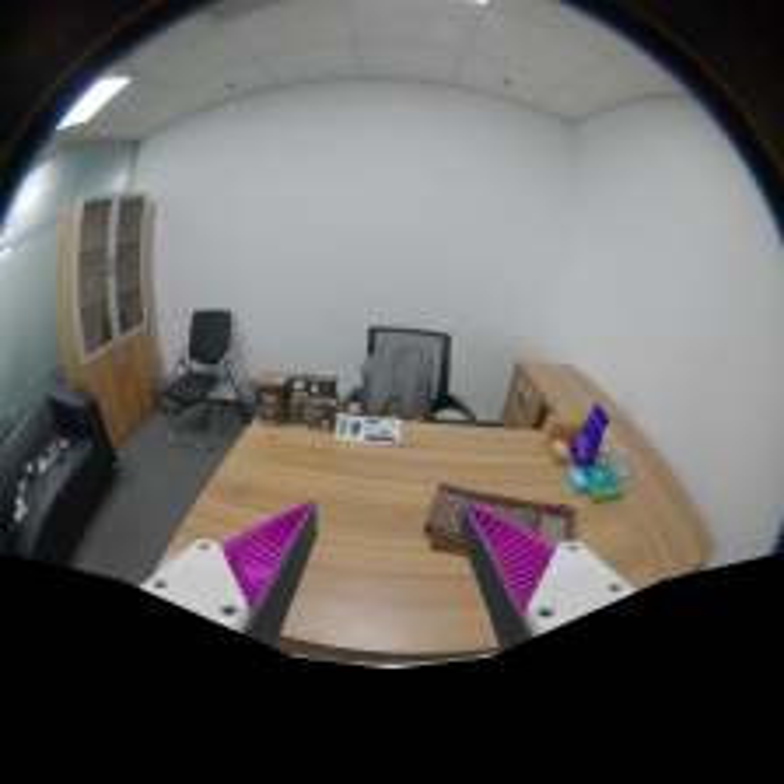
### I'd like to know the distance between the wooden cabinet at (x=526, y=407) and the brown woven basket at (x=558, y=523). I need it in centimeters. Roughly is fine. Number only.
94

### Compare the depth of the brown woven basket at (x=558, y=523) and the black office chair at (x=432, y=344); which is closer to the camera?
brown woven basket

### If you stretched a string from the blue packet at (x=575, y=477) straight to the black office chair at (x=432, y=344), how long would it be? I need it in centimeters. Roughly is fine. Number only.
95

